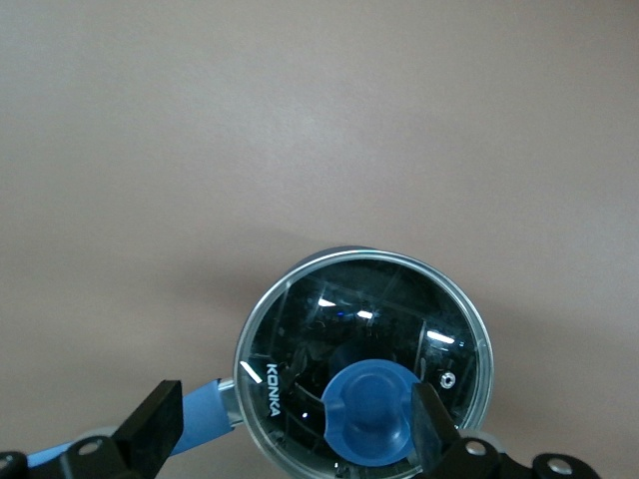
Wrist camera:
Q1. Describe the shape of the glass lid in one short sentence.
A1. The glass lid is round.

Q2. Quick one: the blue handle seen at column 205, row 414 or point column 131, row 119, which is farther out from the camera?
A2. point column 131, row 119

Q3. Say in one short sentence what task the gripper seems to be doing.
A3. The gripper seems to be reaching for the knob on the glass lid of a pan or pot.

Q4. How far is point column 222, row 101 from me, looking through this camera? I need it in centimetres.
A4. roughly 32.1 centimeters

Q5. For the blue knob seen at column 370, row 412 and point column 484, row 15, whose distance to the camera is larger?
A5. point column 484, row 15

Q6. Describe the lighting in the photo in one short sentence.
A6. The lighting is soft and somewhat dim, with bright reflections on the glass.

